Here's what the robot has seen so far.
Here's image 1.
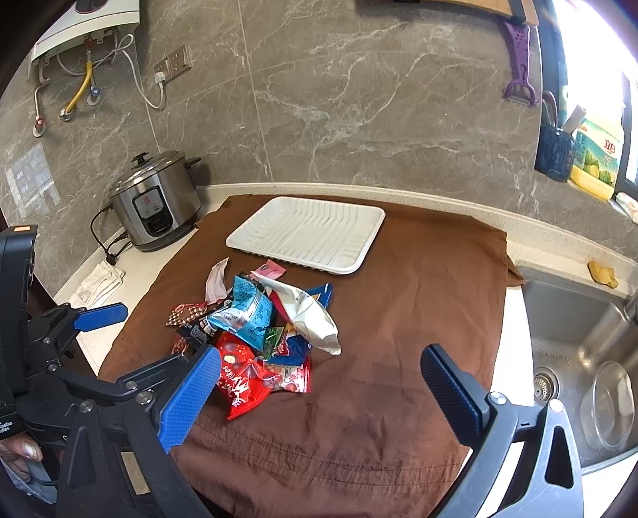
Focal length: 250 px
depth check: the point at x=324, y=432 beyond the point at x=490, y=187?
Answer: no
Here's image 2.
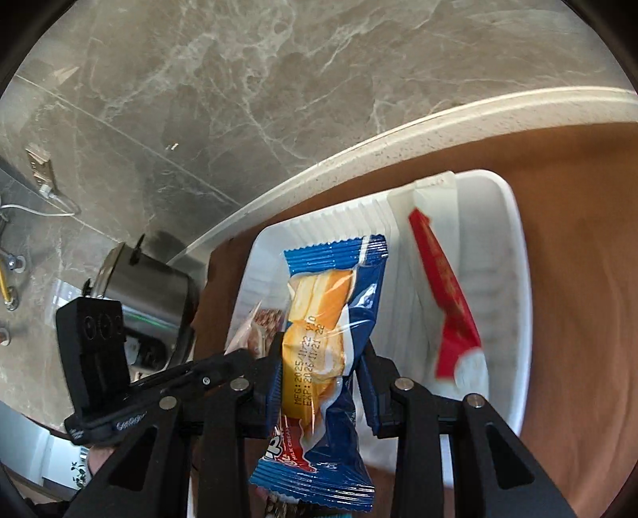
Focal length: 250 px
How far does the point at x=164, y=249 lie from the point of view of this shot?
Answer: Around 51.1 cm.
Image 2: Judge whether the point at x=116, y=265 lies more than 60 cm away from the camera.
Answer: no
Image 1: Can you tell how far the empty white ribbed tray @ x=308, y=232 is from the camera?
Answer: 49.7 cm from the camera.
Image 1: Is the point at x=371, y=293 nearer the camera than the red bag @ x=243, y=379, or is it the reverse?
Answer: The red bag @ x=243, y=379, by the look of it.
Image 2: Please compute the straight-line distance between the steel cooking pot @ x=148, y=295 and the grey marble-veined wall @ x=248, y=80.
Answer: They're about 38.5 cm apart.
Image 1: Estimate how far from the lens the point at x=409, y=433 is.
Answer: 20.6 cm from the camera.
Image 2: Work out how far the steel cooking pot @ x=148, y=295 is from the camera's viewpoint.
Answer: Roughly 36.0 cm from the viewpoint.
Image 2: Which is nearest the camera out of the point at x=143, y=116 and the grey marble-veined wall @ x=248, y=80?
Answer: Going with the grey marble-veined wall @ x=248, y=80.
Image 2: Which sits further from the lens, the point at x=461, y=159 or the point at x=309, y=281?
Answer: Farther: the point at x=461, y=159
